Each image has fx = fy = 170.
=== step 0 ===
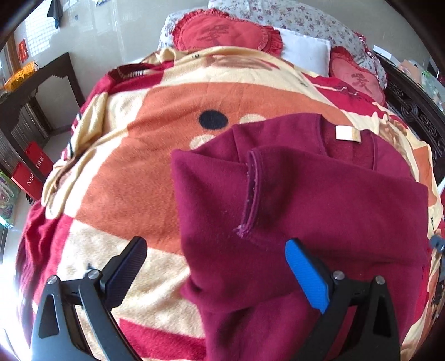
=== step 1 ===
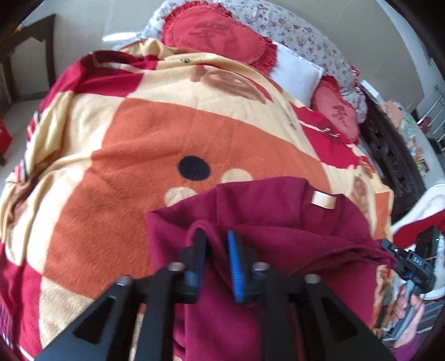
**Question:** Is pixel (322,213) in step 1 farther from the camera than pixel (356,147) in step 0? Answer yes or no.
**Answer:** Yes

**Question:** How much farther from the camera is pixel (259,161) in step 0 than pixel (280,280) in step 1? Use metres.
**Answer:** 0.059 m

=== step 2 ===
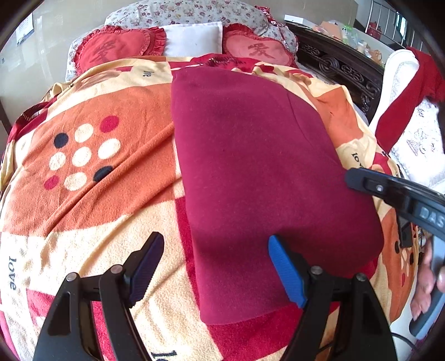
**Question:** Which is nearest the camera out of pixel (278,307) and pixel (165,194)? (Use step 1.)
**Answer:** Pixel (278,307)

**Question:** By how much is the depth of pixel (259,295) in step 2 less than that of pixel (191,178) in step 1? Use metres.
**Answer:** 0.075 m

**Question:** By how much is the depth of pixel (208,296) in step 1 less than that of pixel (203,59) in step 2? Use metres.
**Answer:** 0.264 m

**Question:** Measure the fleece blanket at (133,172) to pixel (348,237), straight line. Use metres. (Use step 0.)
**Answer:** 0.226 m

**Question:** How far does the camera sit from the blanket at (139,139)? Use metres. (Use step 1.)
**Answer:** 0.163 m

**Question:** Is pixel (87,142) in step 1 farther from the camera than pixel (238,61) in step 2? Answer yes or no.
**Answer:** No

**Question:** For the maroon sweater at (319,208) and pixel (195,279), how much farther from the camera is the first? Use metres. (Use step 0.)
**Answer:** 0.021 m

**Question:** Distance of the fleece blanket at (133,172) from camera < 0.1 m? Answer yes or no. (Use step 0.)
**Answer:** No

